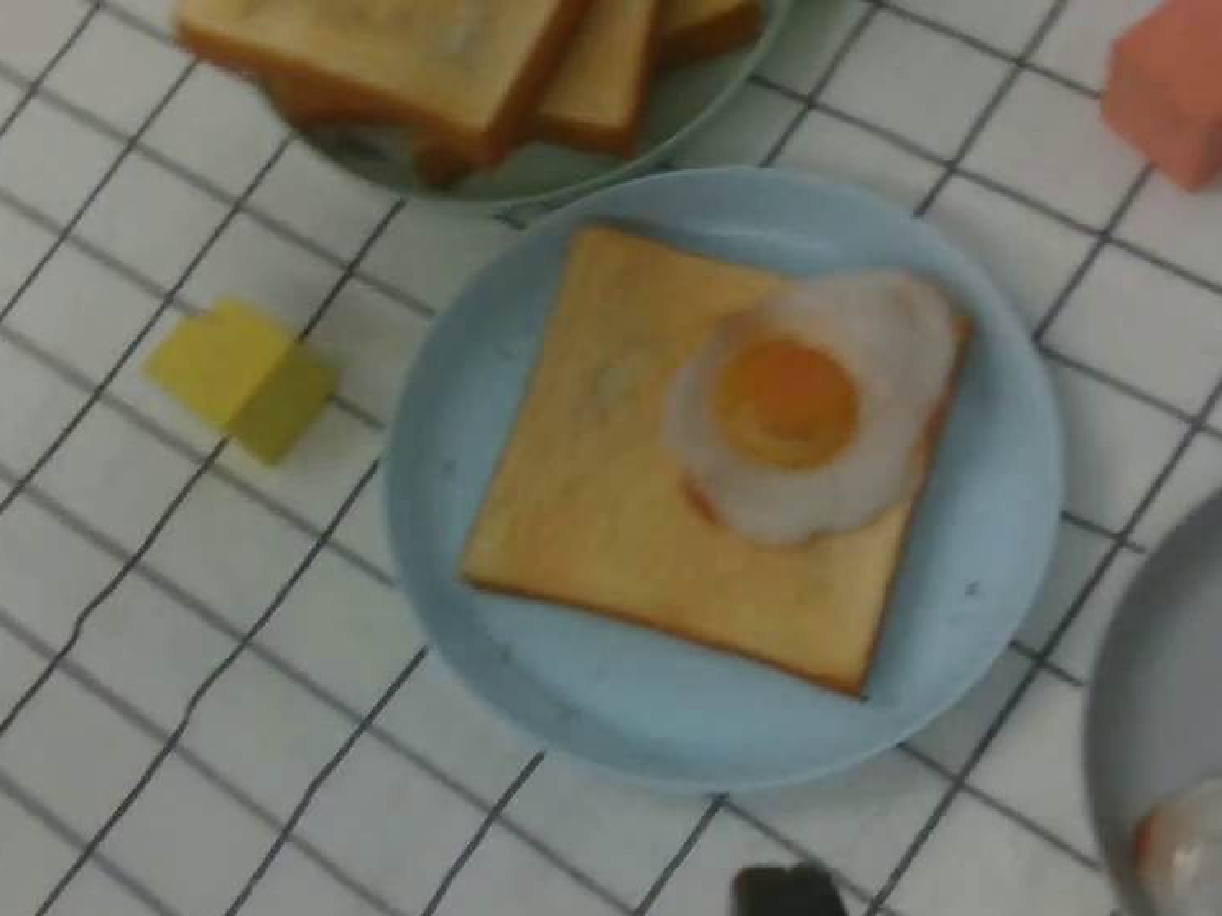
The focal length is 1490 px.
- Viewing this image upside down (turned, not mirrored), which side of the toast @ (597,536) is the yellow block @ (232,364) on, right or left?
- right
- Suppose the image is cut down the middle and the two halves trade places. Would the egg @ (810,383) then sit in the right-hand half?
- no
- Quick one: tapping the toast to move it nearer the egg @ (810,383). right or left side, as seen in the image?
- left
- If you cropped rows off the top of the photo one at a time, which of the yellow block @ (232,364) or the toast would disappear first?
- the yellow block
- If you wanted to hide one of these under the other, which would go on top, the egg @ (810,383) or the yellow block @ (232,364)?
- the egg
- If a hook dragged the yellow block @ (232,364) horizontally until it reached the nearer side edge of the picture, would it move left or right?
- left
